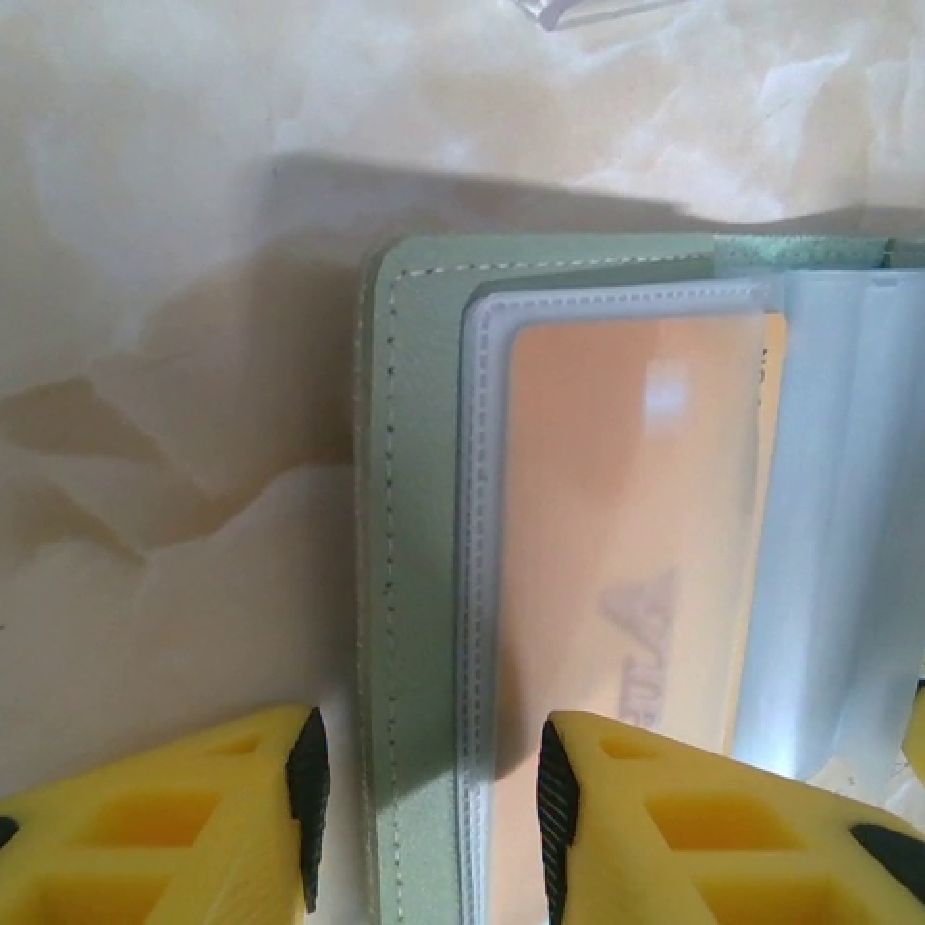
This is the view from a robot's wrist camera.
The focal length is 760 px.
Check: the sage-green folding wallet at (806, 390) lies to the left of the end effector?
no

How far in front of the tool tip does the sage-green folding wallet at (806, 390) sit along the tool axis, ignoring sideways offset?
approximately 4.8 cm

